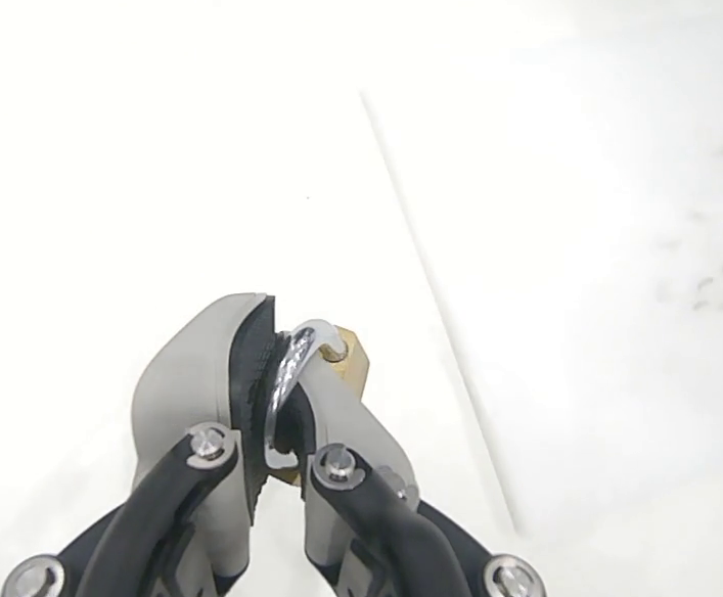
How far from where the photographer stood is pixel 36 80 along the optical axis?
0.649 ft

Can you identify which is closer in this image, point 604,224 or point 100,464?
point 100,464

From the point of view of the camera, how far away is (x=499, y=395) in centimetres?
20.5

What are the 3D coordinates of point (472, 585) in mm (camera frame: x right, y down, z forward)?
(18, 45, 75)

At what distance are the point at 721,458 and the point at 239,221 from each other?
0.739 ft

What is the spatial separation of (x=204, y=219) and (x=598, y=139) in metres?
0.180

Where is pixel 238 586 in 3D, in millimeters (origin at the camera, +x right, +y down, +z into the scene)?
(-45, 107, 168)

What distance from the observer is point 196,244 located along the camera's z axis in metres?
0.195

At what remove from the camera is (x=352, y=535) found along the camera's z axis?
0.251 ft

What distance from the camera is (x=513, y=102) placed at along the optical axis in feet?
0.781

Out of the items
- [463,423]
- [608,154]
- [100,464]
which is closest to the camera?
[100,464]

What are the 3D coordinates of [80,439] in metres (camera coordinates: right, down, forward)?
(-0.107, 0.053, 0.168)

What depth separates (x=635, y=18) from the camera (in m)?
0.264

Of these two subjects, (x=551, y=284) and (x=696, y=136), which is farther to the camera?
(x=696, y=136)

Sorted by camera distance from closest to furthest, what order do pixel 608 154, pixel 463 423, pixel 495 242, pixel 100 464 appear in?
pixel 100 464
pixel 463 423
pixel 495 242
pixel 608 154

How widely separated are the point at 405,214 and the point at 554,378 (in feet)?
0.300

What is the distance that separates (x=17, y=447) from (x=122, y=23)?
188 mm

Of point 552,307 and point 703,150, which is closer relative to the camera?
point 552,307

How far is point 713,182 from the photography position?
9.74 inches

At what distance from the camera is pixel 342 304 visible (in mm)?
200

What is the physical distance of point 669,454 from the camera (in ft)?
0.698

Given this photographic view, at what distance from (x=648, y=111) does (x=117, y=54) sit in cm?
24.4

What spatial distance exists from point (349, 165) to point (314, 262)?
0.046 m
